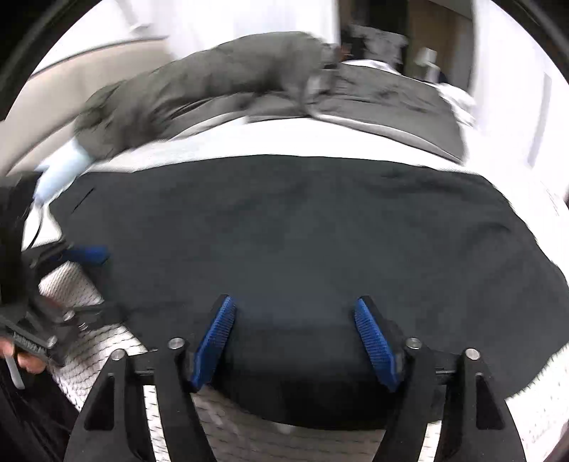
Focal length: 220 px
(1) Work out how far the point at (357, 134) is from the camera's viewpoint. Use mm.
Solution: The camera is 453 mm from the point at (357, 134).
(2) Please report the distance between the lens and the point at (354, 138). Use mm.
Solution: Approximately 436 mm.
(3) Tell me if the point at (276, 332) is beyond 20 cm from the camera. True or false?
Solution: False
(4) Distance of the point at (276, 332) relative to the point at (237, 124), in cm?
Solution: roughly 61.4 cm
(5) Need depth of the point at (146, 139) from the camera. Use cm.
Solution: Roughly 56.1 cm.
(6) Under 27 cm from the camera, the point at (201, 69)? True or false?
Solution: False
